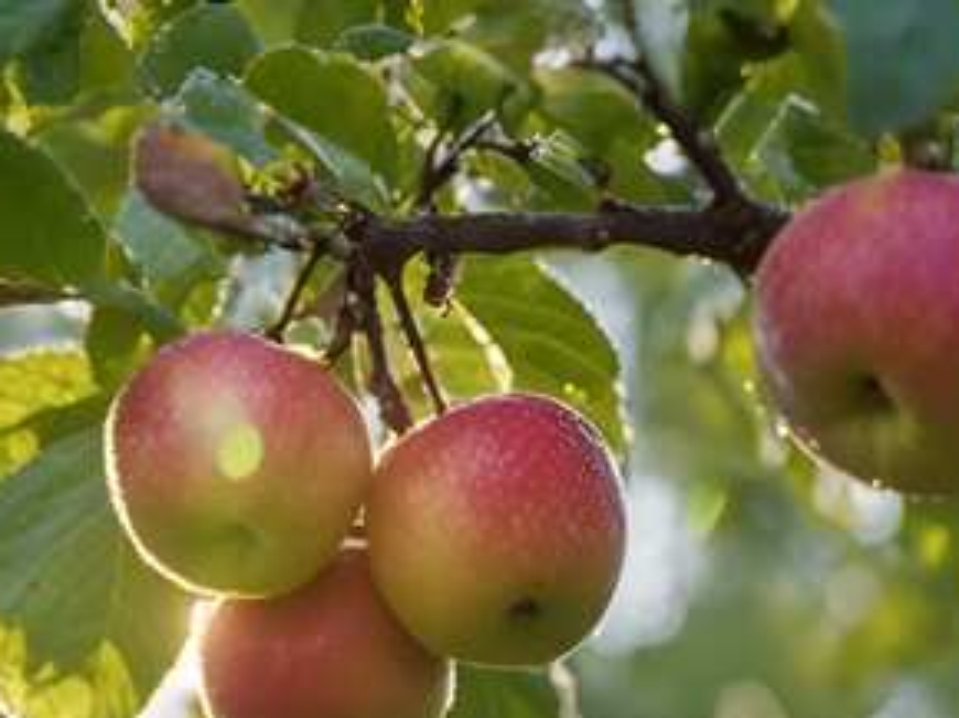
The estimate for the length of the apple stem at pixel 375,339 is 4.1 centimeters.
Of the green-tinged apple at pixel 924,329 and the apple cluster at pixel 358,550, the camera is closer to the green-tinged apple.
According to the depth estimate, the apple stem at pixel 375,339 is 75.2 centimeters from the camera.
